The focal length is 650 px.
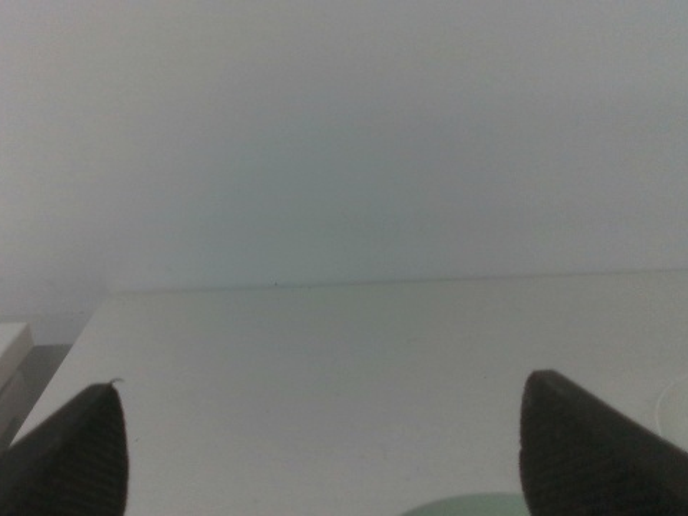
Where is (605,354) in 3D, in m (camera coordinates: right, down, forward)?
(0.203, 0.076, 0.519)

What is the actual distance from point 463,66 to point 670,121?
19.8 cm

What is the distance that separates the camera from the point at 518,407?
1.498ft

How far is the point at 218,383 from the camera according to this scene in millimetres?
496

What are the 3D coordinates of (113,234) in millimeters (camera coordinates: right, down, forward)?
(-227, -23, 630)

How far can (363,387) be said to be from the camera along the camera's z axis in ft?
1.591

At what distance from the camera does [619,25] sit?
577 mm

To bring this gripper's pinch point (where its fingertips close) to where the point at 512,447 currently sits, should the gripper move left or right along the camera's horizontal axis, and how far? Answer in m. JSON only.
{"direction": "right", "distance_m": 0.109}

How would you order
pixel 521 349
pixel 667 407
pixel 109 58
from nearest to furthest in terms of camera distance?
1. pixel 667 407
2. pixel 521 349
3. pixel 109 58

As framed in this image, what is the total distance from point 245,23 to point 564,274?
391 millimetres

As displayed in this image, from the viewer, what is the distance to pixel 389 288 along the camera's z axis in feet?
2.113

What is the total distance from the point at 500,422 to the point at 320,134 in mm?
303

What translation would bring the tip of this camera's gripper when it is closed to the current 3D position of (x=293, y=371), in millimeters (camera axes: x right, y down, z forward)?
(-37, 61, 390)

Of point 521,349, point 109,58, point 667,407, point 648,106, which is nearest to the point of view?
point 667,407

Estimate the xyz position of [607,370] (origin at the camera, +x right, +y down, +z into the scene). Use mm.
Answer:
(196, 84, 499)

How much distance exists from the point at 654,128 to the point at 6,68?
588 millimetres

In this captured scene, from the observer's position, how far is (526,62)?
586 mm

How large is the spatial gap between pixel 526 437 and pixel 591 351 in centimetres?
43.9

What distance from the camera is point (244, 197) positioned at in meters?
0.621

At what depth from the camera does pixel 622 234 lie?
65.4 cm

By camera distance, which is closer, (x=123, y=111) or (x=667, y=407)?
(x=667, y=407)

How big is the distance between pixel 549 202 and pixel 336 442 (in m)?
0.341

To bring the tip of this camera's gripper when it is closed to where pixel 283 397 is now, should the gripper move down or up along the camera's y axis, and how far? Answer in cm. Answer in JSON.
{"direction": "down", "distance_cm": 7.4}

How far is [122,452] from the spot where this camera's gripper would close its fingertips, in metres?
0.038

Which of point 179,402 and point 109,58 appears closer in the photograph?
point 179,402

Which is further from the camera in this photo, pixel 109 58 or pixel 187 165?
pixel 187 165

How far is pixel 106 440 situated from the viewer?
0.105 m
